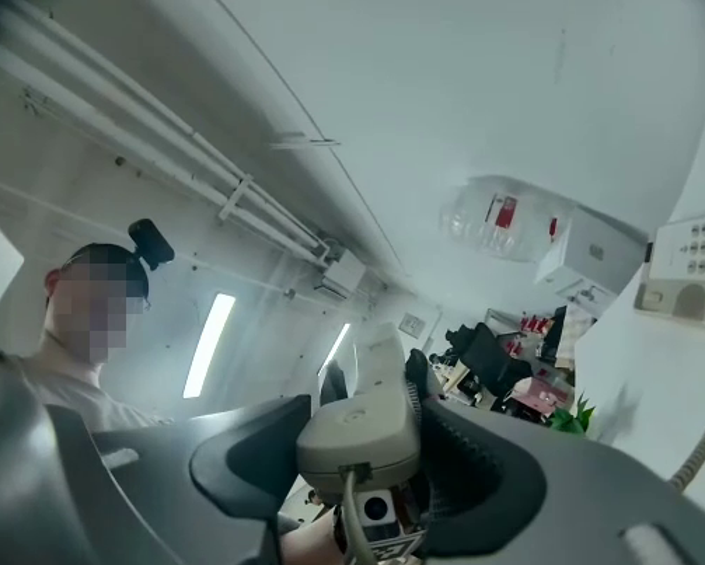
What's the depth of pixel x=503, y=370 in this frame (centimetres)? 123 centimetres
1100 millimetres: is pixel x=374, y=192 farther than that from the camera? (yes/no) yes
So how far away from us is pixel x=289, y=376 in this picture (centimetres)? 419 centimetres
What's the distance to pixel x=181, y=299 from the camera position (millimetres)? 2081 millimetres
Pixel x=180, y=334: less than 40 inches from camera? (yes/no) no
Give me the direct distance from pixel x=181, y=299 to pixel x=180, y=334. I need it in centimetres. 45 centimetres
